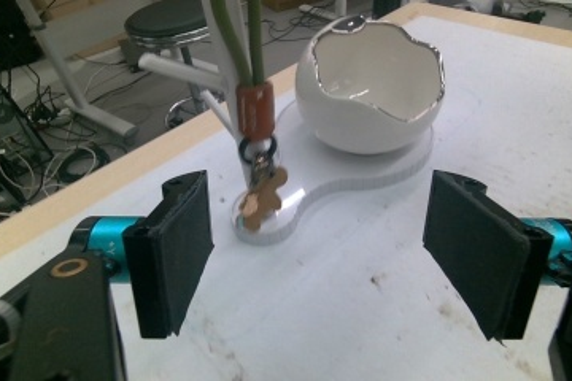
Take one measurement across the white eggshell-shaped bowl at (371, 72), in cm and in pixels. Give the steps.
Real size ≈ 13.2 cm
Opposite edges: (296, 85), (444, 85)
Apparent size = 444 − 296 = 148 px
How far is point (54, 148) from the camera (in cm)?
144.9
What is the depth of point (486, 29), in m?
0.550
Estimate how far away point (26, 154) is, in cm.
131.0
